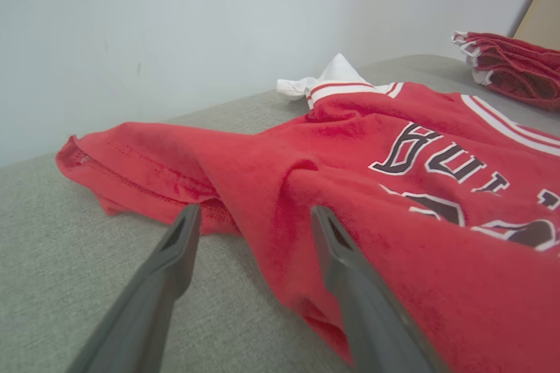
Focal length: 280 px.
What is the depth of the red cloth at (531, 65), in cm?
28.5
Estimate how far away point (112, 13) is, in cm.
32.4
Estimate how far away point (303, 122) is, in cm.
23.4
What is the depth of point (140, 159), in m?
0.160
